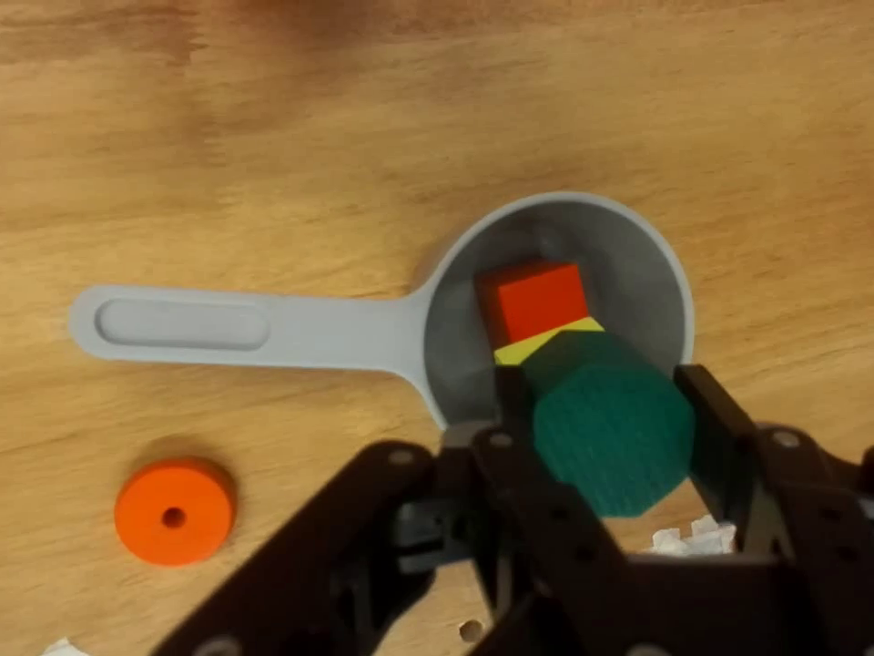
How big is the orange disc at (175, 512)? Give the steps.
True span ≈ 3.7 cm
Opposite edges: (175, 457), (175, 567)
Span in the image = 567 − 457 = 110 px
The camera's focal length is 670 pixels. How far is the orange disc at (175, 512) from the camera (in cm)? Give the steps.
Distance from the camera = focal length × true span ÷ span in the image = 670 × 3.7 ÷ 110 = 22.5 cm
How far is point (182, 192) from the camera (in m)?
0.214
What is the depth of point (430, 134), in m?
0.231
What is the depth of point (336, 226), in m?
0.228
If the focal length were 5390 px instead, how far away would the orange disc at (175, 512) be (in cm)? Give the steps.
Distance from the camera = focal length × true span ÷ span in the image = 5390 × 3.7 ÷ 110 = 181.3 cm
